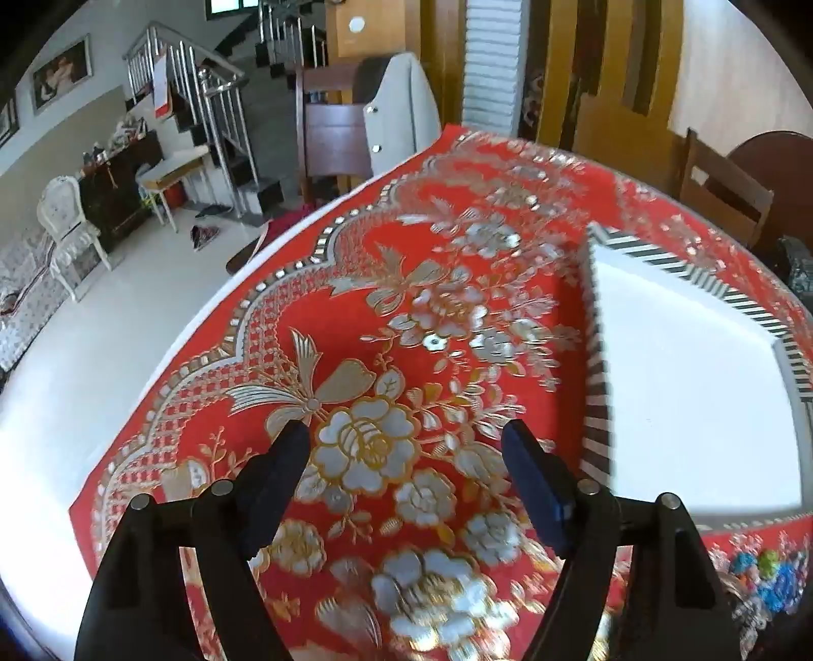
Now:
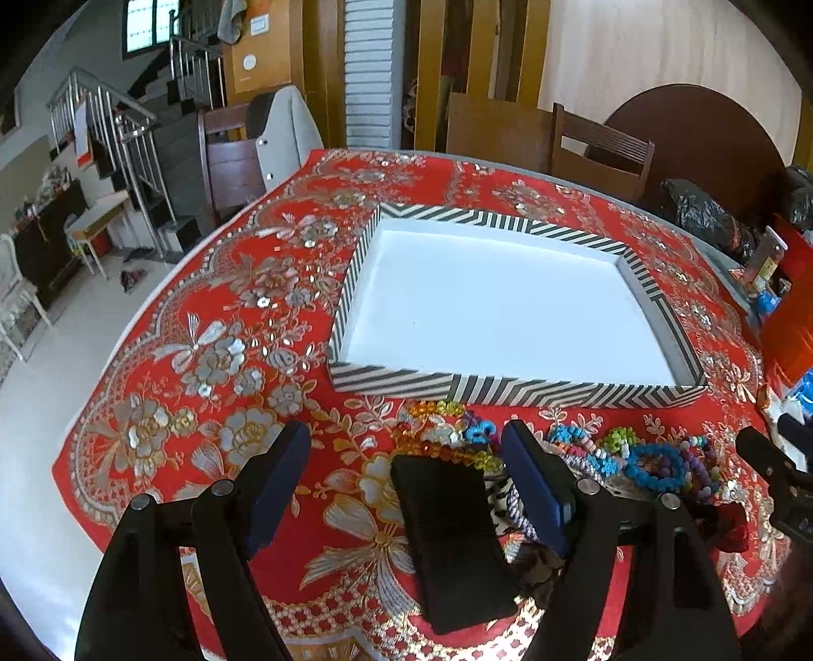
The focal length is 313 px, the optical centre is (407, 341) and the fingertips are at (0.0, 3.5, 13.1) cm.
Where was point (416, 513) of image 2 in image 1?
out of view
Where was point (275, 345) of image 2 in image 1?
[468, 434]
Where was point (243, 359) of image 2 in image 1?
[412, 452]
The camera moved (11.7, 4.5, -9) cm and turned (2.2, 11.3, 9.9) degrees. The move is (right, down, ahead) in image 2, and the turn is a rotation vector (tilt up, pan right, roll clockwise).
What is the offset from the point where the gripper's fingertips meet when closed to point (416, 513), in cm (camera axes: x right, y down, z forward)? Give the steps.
Match in image 1: out of view, so can't triangulate
Estimated depth ≈ 14.1 cm
Right of the camera ≈ 0.5 cm
Down from the camera ≈ 8.6 cm
From the fingertips = (right, down, depth) − fingertips = (0.5, 8.6, 14.1) − (0.0, 3.5, 13.1) = (0.5, 5.1, 1.0) cm
Would closing now pinch that exact spot? no
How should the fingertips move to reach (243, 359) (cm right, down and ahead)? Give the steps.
Match in image 1: (412, 452)
Lens distortion: too large to triangulate
Estimated depth ≈ 23.1 cm
Right of the camera ≈ -13.4 cm
Down from the camera ≈ 1.5 cm
From the fingertips = (right, down, depth) − fingertips = (-13.4, 1.5, 23.1) − (0.0, 3.5, 13.1) = (-13.4, -2.0, 10.0) cm
Would closing now pinch that exact spot? no
